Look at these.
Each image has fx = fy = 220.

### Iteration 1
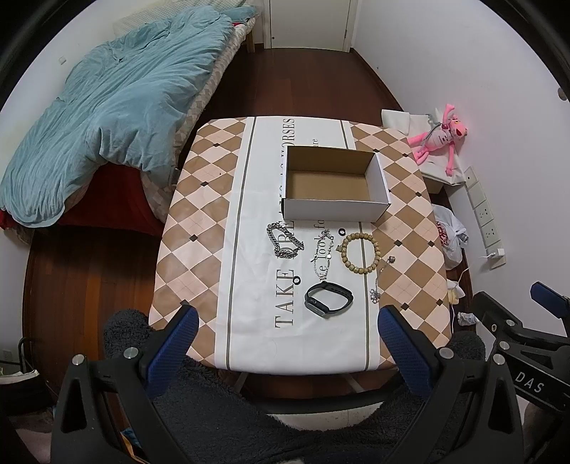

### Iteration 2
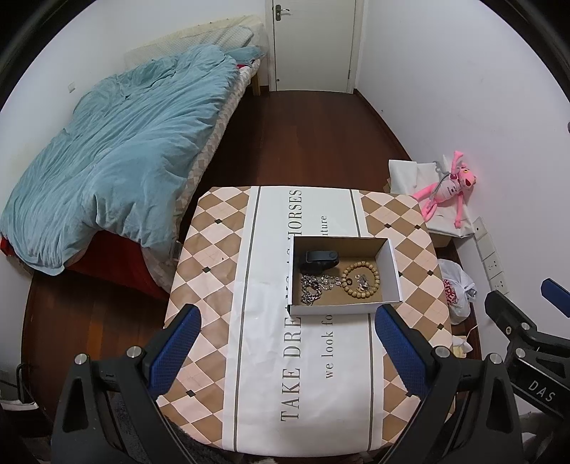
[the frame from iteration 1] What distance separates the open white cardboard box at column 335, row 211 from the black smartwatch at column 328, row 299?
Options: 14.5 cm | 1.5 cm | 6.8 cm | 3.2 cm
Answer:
14.5 cm
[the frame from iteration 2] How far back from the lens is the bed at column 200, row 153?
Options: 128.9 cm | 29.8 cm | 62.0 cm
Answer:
62.0 cm
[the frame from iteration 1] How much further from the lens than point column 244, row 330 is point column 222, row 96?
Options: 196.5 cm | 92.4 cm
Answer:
92.4 cm
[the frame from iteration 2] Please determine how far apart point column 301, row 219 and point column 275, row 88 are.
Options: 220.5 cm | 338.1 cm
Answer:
220.5 cm
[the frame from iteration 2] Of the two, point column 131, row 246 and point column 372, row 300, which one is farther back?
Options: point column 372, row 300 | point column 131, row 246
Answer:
point column 131, row 246
